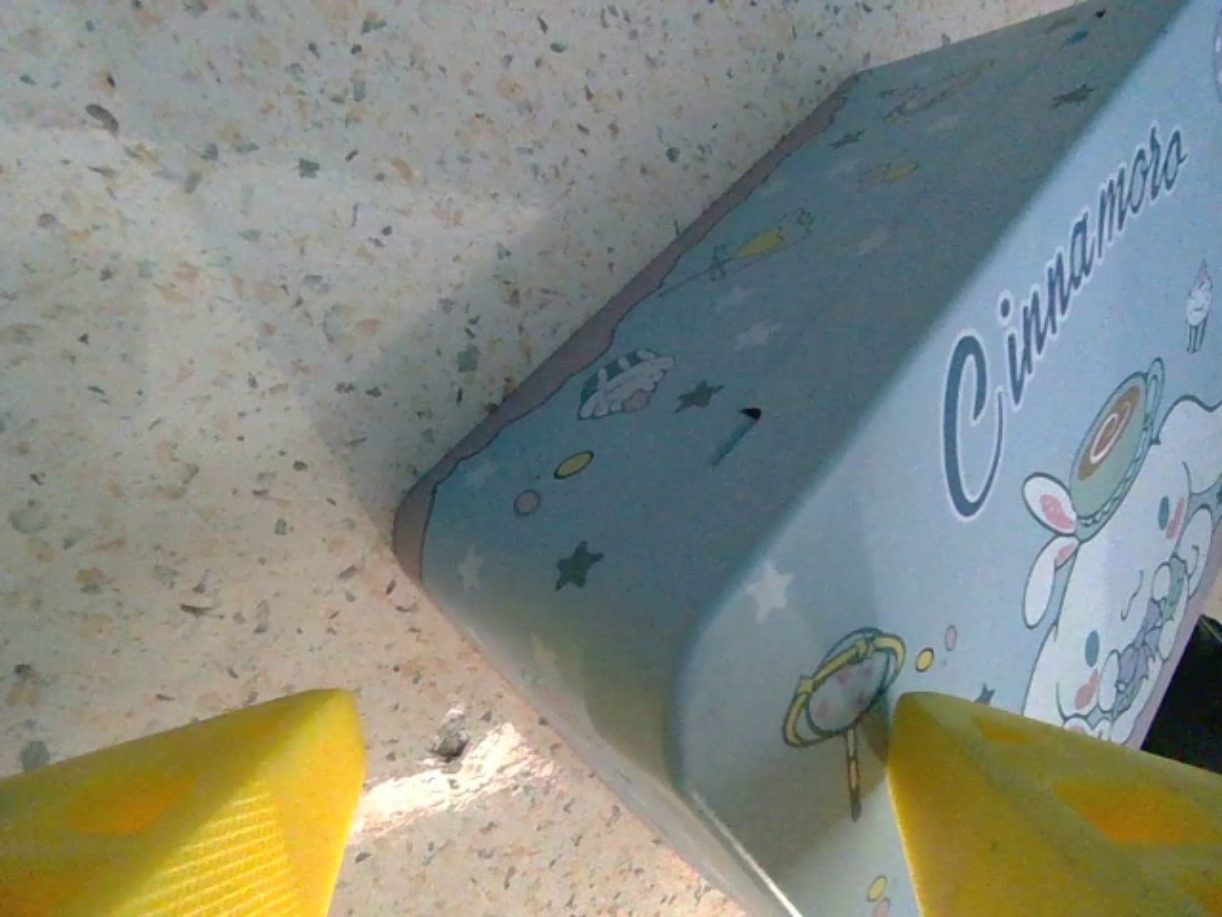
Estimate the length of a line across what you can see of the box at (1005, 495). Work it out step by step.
Physical size ~ 13.7 cm
Edges: (726, 196), (1169, 671)
Size in pixels = sqrt((1169 - 726)**2 + (671 - 196)**2) = 650 px
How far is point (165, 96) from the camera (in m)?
0.099
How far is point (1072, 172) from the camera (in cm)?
10.3
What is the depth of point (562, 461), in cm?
10.7
